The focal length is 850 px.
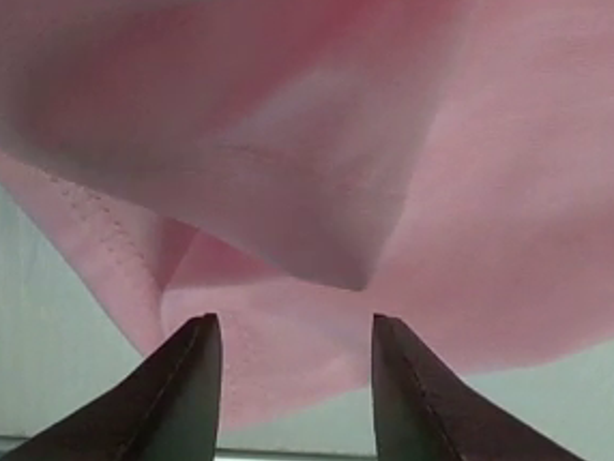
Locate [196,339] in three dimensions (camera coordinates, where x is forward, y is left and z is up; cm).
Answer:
(12.9, 1.7, -1.7)

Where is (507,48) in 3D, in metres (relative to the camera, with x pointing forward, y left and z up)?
(0.163, -0.039, 0.035)

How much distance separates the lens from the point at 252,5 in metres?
0.140

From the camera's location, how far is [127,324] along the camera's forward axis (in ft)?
0.668

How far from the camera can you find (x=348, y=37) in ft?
0.475

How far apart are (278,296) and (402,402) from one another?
9.2cm

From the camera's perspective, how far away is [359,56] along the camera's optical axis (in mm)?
146

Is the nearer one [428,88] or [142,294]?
[428,88]

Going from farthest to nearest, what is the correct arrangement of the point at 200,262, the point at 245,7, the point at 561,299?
the point at 561,299 > the point at 200,262 > the point at 245,7

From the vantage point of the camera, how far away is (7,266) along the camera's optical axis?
0.189 meters

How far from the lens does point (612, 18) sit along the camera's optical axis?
0.160 m

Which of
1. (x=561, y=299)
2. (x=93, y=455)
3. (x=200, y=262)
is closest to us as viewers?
(x=93, y=455)

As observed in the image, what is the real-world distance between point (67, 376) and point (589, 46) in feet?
0.484

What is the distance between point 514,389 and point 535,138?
0.290 ft

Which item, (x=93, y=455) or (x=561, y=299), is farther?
(x=561, y=299)

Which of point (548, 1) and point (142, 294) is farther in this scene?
point (142, 294)

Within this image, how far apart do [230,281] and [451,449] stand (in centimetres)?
10.9

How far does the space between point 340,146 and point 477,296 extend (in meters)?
0.073

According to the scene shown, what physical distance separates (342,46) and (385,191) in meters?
0.032

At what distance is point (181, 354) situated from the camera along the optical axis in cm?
12.1

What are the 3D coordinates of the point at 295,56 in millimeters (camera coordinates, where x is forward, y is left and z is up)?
(144, 2, 30)

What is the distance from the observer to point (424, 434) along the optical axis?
0.306ft

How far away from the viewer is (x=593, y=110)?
175 millimetres
